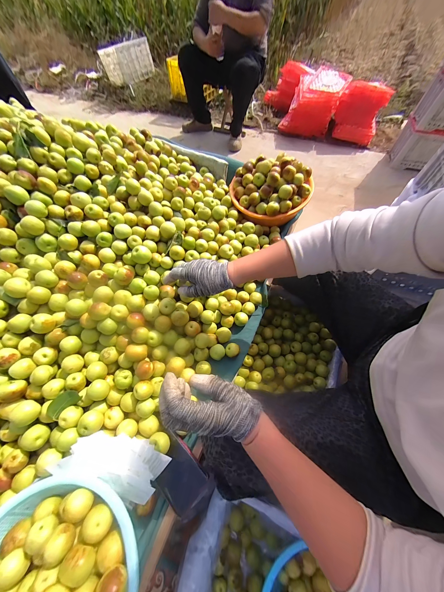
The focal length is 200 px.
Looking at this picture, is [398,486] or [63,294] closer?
[398,486]

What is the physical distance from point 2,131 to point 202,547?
3.294 ft

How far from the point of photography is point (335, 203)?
4.440ft

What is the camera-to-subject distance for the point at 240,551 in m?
0.529

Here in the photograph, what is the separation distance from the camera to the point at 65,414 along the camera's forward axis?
369 millimetres

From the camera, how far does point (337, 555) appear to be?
20.7 centimetres

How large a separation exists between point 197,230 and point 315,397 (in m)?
0.490

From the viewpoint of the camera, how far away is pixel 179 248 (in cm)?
49.7

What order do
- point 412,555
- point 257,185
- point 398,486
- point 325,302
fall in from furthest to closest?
point 257,185, point 325,302, point 398,486, point 412,555

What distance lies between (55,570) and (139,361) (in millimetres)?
281

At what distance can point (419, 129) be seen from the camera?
4.412ft

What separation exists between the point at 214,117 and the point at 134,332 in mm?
2740

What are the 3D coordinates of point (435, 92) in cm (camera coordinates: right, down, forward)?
(135.6, -129.0, 126.5)

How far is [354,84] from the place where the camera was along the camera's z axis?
163.6 cm

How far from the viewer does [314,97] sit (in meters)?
1.694

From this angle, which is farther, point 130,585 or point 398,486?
point 398,486

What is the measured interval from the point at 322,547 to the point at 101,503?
1.032ft

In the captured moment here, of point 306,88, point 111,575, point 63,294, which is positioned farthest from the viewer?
point 306,88

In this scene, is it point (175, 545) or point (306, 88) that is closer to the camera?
point (175, 545)

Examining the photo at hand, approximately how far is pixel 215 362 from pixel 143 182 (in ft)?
1.736

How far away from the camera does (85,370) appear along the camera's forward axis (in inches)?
16.46

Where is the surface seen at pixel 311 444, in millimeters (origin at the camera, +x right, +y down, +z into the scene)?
(144, 240, 321)

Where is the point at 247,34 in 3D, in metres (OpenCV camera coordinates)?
(0.175, -1.800, 1.372)
